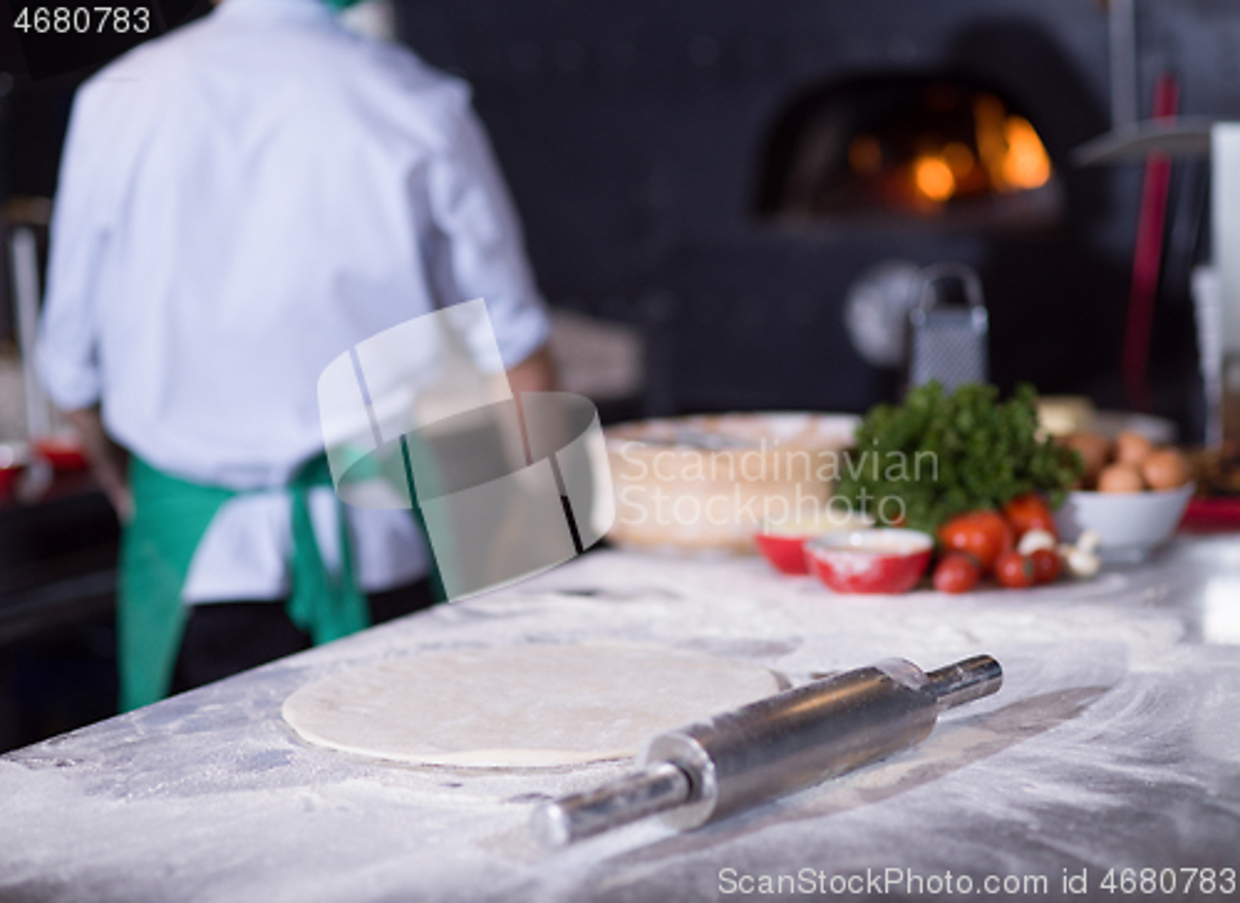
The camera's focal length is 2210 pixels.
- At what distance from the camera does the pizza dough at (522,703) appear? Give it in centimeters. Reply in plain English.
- Seen from the camera, the pizza dough at (522,703) lies at a depth of 171.9 centimeters.
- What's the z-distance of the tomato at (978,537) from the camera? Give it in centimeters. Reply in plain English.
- The depth of the tomato at (978,537) is 205.4 centimeters.
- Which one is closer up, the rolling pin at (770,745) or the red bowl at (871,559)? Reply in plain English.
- In this photo, of the rolling pin at (770,745) and the red bowl at (871,559), the one closer to the camera is the rolling pin.
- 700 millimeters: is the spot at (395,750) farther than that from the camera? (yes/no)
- Yes.
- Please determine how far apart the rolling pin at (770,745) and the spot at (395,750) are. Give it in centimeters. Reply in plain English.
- The vector from the rolling pin at (770,745) to the spot at (395,750) has a length of 29.3 centimeters.
